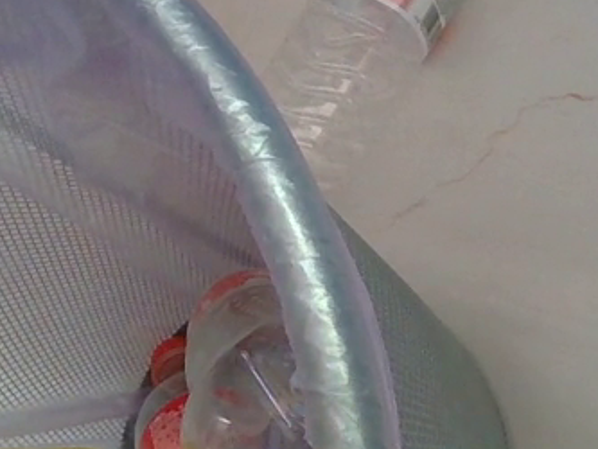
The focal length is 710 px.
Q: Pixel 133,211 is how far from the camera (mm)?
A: 263 mm
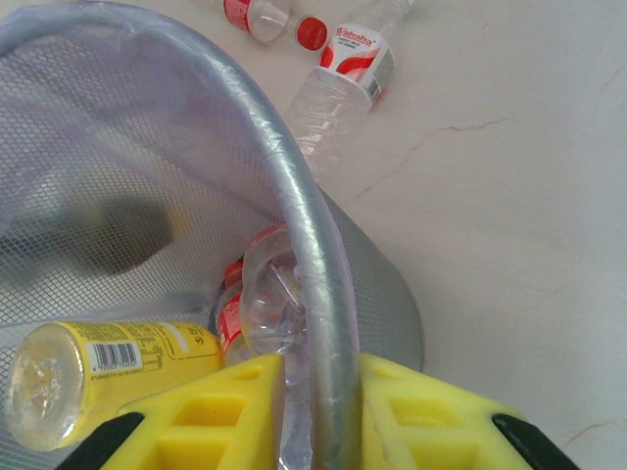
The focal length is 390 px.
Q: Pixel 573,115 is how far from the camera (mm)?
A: 315 mm
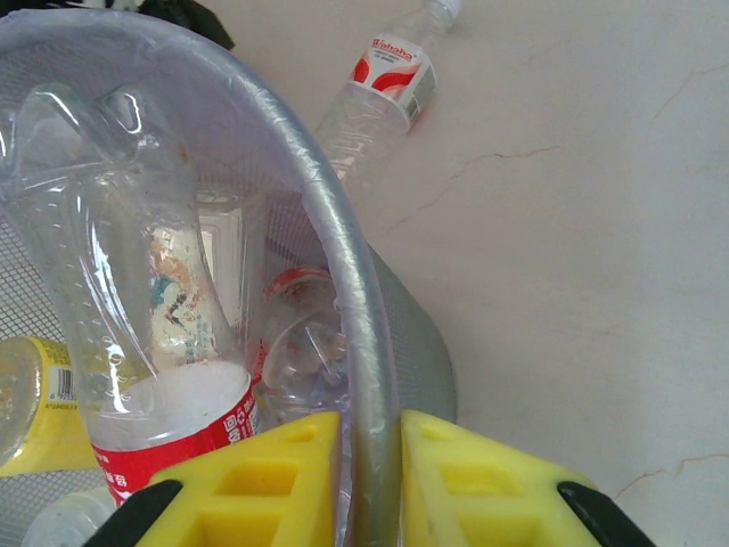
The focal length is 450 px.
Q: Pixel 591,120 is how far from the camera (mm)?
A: 357 mm
